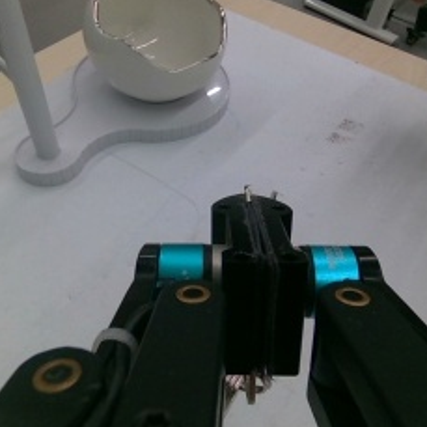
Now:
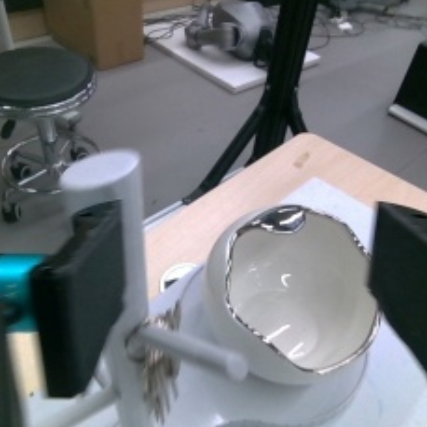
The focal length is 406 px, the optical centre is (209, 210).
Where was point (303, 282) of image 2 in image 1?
[172, 38]
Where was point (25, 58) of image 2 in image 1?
out of view
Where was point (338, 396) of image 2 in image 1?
[203, 114]
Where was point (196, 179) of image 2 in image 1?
hidden
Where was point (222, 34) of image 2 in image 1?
out of view
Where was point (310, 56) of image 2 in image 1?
out of view
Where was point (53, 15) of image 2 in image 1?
out of view
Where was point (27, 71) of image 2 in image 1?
out of view
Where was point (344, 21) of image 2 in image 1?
out of view
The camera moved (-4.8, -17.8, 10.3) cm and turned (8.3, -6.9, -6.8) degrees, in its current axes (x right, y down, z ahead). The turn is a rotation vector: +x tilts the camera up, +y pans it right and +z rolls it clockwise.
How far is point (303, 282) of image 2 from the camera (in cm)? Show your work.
In image 1: (172, 38)
Lens distortion: small
Without the rotation = (172, 38) rotated by (-8.3, 6.9, 6.8) degrees = (238, 104)
Parallax in y = 104 - 282 = -178 px
Pixels from centre = 104 - 210 = -106 px
Depth = (focal length · move down - pixels from centre · move ahead) / parallax = (406 · (-17.8) - (-106) · 10.3) / (-178) = (-7226.8 - (-1091.8)) / (-178) = -6135 / (-178) = 34.5 cm
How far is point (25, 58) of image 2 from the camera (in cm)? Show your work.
In image 1: out of view, so can't triangulate
Depth by eye ≈ 111.1 cm
